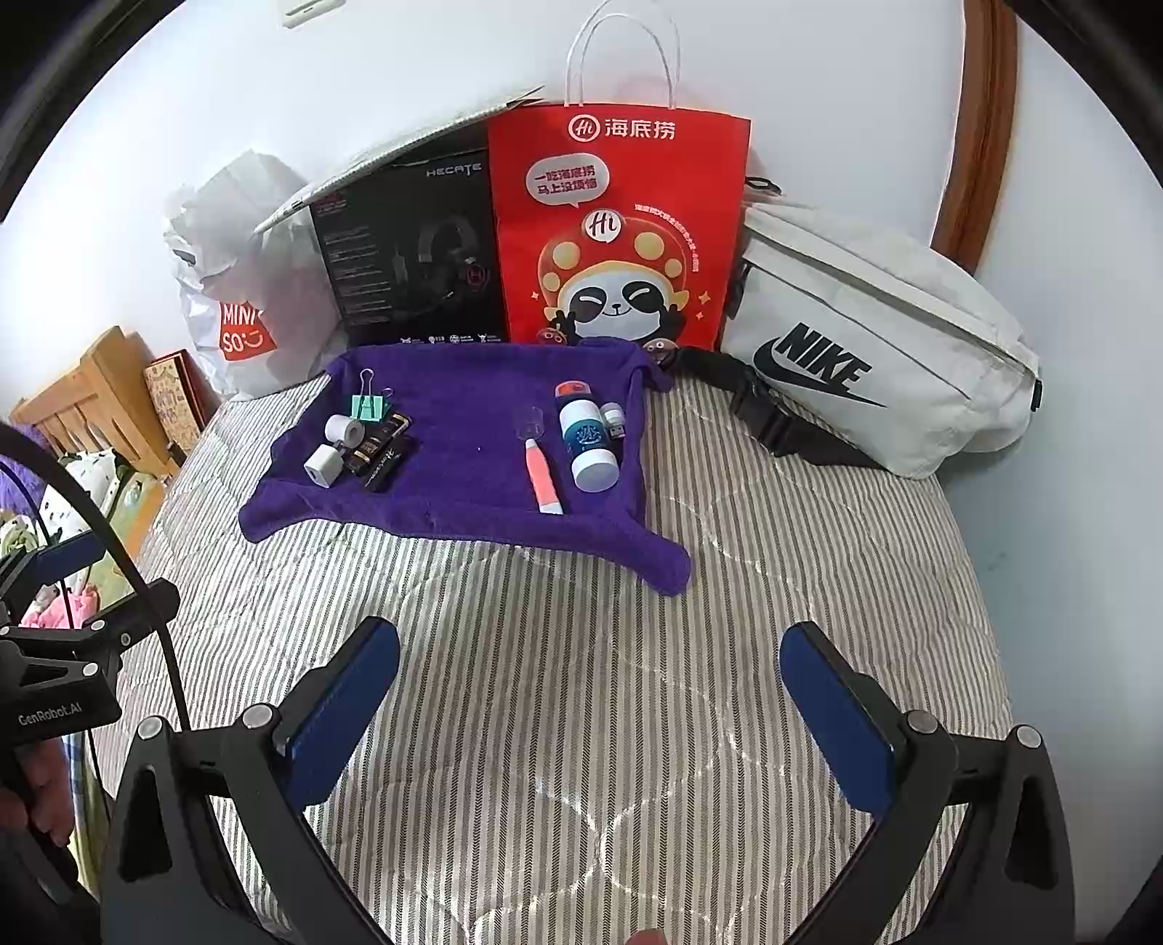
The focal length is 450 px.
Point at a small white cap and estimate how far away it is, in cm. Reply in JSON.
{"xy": [595, 470], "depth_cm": 34.1}
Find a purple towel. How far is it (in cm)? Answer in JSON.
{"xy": [466, 487], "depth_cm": 36.6}
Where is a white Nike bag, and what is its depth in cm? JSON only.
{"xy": [854, 320], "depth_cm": 32.7}
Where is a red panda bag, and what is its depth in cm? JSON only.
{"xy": [616, 205], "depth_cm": 34.8}
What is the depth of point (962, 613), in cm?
28.2
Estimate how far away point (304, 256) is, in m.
0.382
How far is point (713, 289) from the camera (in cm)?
40.8
